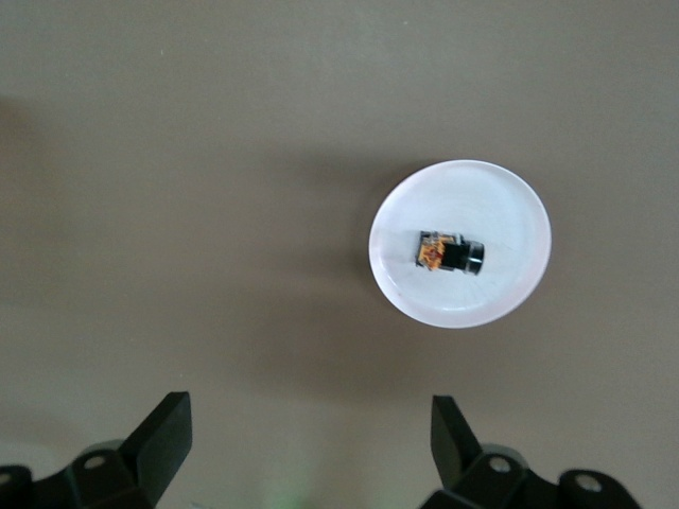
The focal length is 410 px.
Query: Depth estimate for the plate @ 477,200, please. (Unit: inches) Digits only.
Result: 16.6
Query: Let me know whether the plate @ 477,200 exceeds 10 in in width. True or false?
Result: false
